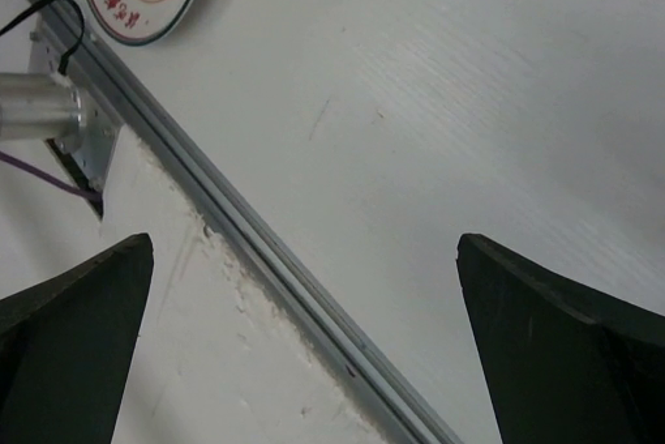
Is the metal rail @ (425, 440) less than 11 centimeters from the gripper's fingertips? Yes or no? no
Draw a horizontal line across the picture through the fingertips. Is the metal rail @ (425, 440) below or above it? below
